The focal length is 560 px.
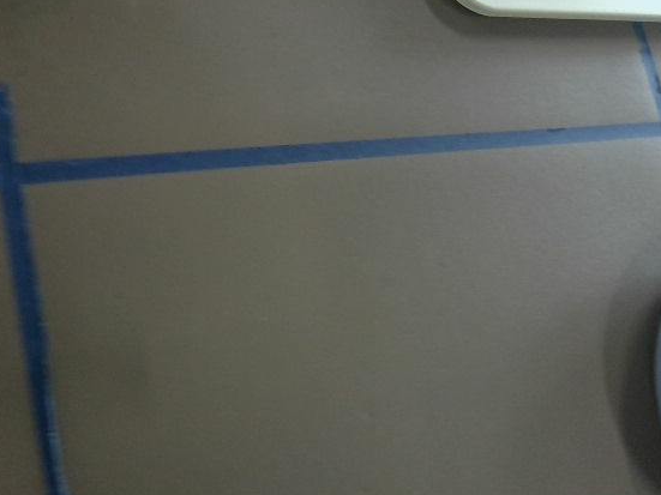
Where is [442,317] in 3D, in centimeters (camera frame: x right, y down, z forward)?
(6.0, 3.7, 30.1)

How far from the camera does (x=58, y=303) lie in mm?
240

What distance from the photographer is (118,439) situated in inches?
9.42

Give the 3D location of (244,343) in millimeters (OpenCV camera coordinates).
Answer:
(-41, 45, 264)

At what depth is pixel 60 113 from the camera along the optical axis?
253mm

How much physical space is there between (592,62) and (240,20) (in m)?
0.233

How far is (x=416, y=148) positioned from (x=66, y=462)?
0.230 metres

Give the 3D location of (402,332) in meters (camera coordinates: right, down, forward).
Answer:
(0.037, 0.044, 0.292)

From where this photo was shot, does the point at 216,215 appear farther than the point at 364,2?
No

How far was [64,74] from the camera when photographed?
0.257 m

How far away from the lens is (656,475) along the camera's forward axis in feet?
1.083

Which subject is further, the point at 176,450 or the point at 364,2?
the point at 364,2

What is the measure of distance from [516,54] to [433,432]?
232 millimetres

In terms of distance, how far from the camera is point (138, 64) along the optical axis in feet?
0.882

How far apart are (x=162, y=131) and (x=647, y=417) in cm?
31.8

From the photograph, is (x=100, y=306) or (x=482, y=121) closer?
(x=100, y=306)

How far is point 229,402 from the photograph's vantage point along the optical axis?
25.7 centimetres

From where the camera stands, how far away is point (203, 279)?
0.860ft

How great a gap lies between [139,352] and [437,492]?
162mm

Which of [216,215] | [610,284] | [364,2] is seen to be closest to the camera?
[216,215]

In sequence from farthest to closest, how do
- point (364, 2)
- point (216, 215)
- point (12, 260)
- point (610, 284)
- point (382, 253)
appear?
point (610, 284)
point (364, 2)
point (382, 253)
point (216, 215)
point (12, 260)

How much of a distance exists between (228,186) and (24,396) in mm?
128

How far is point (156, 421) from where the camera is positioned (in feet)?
0.805
